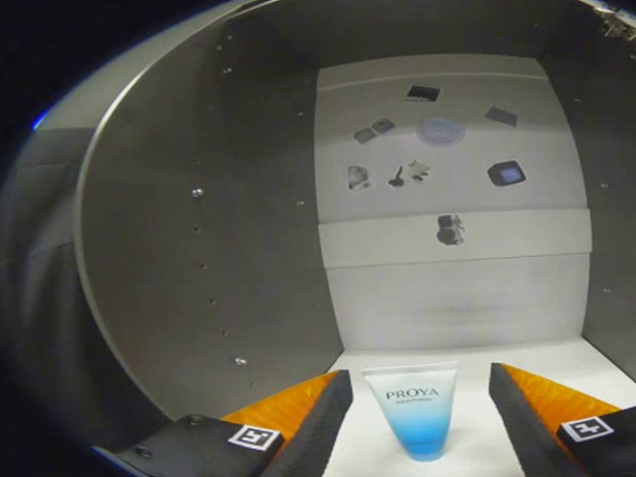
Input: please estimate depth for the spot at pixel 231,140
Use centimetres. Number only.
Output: 28.0
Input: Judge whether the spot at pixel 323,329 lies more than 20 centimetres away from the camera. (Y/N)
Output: Y.
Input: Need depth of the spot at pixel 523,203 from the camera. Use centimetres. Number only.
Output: 33.4
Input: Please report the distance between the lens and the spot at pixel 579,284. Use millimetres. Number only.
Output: 294
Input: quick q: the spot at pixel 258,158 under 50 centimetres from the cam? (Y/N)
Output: Y.
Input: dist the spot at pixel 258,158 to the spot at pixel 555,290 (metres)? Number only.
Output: 0.437
